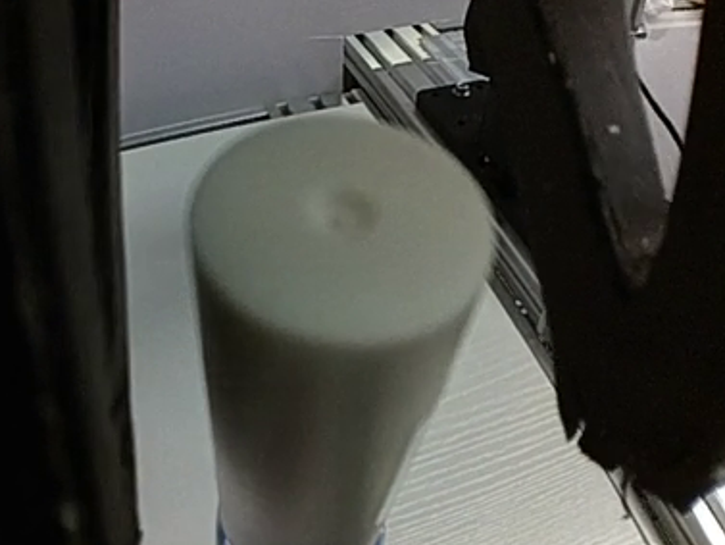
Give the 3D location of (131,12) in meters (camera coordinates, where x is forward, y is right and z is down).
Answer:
(0.434, -0.167, -0.191)

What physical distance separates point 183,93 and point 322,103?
0.119 meters

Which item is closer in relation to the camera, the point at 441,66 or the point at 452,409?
the point at 452,409

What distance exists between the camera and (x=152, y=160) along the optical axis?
456 mm

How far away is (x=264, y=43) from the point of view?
1.638 feet

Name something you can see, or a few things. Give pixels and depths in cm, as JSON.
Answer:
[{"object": "white cap", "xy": [333, 343], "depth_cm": 3.7}]

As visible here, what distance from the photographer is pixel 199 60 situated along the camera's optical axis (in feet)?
1.590

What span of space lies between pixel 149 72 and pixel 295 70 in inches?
4.88

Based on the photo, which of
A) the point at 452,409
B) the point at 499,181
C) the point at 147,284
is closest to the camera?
the point at 452,409

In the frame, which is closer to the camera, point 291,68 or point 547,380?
point 547,380

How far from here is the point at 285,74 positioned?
0.527m

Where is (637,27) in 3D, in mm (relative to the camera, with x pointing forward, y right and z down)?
(615, 293, -251)

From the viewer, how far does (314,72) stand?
0.538 meters

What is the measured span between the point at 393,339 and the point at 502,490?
292 mm

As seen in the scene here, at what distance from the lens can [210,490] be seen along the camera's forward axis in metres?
0.294

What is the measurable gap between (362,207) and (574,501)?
11.96 inches

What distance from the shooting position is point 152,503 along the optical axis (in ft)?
0.938

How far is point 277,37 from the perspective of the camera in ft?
1.644
